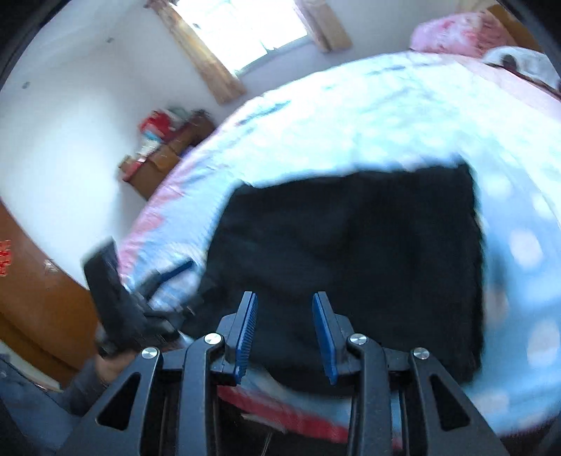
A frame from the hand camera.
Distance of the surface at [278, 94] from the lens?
1009 mm.
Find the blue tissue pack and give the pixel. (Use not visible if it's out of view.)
not visible
